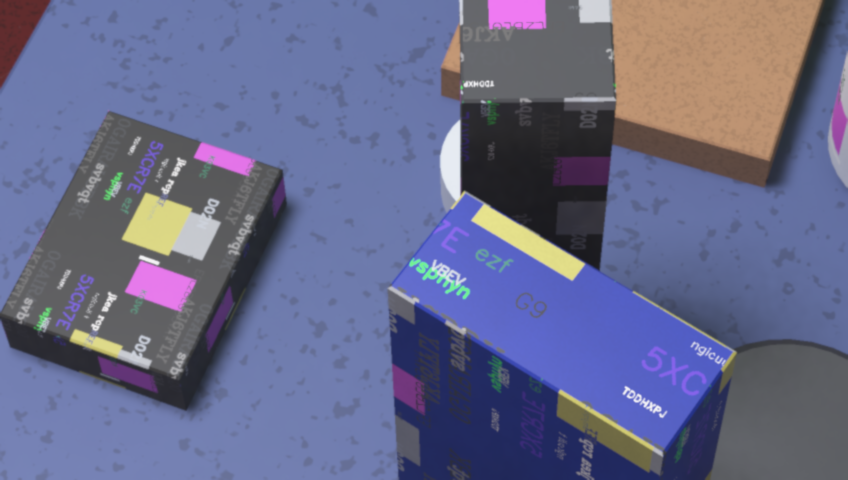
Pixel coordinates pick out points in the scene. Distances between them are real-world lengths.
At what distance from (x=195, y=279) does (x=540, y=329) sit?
0.209 meters

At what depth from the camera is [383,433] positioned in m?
0.874

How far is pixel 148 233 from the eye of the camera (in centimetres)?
88.3

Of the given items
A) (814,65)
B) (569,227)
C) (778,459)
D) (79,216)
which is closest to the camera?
(569,227)

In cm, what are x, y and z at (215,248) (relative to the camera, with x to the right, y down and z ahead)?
(-7.3, 0.3, 88.0)

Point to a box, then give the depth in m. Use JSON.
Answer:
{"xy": [145, 260], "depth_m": 0.878}

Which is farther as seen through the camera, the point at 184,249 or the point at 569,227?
the point at 184,249

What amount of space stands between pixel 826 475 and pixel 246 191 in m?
0.225

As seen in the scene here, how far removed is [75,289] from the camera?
34.37 inches

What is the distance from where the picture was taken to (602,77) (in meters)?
0.718

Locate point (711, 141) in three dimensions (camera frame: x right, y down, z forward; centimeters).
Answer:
(10.3, -3.5, 90.5)

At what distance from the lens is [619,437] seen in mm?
687

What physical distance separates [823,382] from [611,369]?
172mm

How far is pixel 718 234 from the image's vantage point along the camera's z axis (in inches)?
35.82

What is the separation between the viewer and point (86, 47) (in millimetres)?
953

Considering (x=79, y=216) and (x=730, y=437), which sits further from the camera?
(x=79, y=216)

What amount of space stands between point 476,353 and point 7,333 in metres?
0.239

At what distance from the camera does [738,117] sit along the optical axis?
2.984 ft
